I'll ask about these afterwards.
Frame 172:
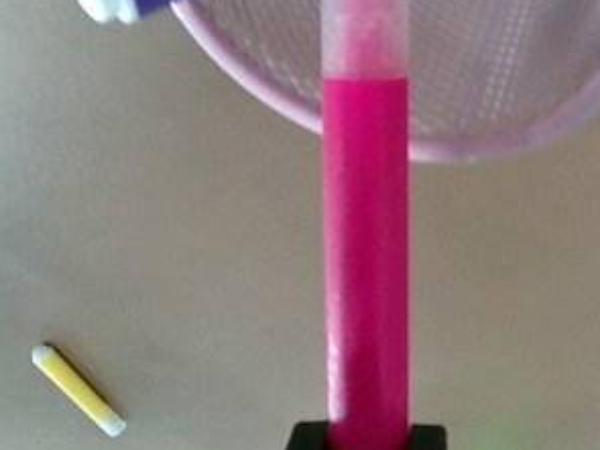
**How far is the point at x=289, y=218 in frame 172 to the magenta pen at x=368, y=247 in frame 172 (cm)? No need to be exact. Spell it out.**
twenty-four centimetres

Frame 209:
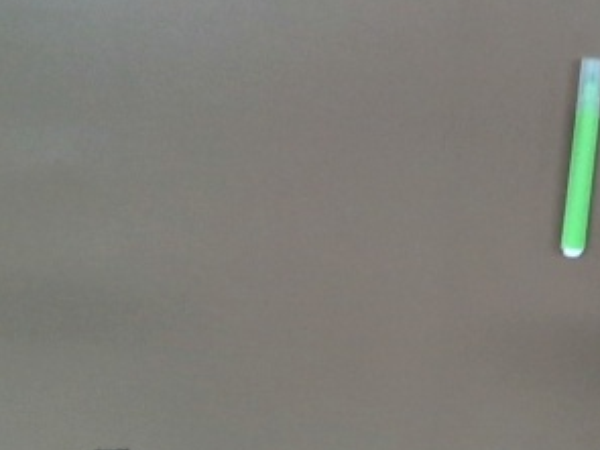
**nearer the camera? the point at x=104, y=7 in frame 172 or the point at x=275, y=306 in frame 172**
the point at x=104, y=7 in frame 172

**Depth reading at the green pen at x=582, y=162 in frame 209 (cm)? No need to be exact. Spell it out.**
fifty centimetres

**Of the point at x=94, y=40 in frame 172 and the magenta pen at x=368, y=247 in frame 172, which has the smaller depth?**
the magenta pen at x=368, y=247 in frame 172

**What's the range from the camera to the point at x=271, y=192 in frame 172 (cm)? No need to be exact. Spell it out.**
thirty-six centimetres

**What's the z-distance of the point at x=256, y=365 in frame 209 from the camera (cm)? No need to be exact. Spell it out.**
sixty centimetres

